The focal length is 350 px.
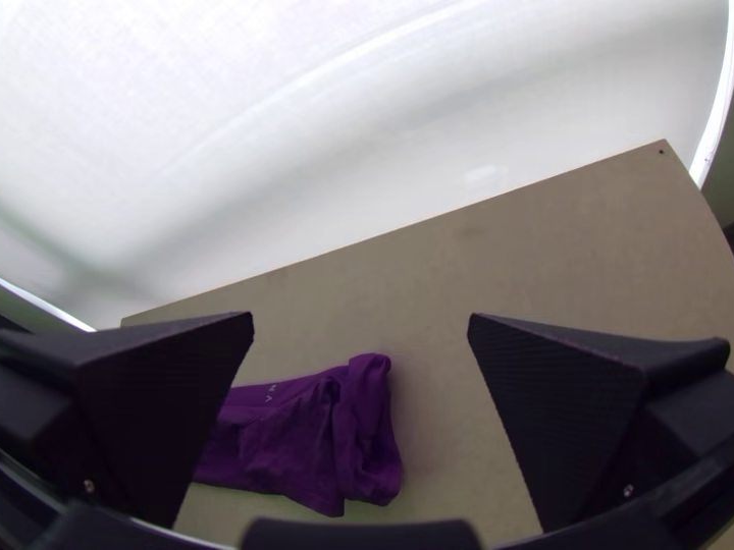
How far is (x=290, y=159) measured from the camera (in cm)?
46.0

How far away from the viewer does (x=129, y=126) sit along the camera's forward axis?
14.33 inches

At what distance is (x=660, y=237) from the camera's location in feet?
0.951

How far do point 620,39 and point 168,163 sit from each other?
662mm

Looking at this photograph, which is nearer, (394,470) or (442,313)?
(394,470)

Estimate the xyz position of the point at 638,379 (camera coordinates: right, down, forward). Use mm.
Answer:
(43, 18, 42)

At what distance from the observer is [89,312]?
88.1 centimetres

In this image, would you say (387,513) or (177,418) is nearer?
(177,418)

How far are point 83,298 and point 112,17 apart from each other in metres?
0.899

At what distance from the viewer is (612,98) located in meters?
0.373

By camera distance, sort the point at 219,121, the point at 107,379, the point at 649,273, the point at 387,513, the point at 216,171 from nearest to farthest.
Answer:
the point at 107,379 < the point at 649,273 < the point at 387,513 < the point at 219,121 < the point at 216,171

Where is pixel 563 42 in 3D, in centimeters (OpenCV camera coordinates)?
(24.4, -27.5, 30.6)

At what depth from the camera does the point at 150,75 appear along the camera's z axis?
307mm

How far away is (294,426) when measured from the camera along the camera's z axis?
0.380 m

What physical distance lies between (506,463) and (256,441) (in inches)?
12.06

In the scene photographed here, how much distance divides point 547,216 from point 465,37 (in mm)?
230

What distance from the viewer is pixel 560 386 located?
0.063 metres

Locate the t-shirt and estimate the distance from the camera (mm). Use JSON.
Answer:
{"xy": [291, 448], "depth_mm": 389}
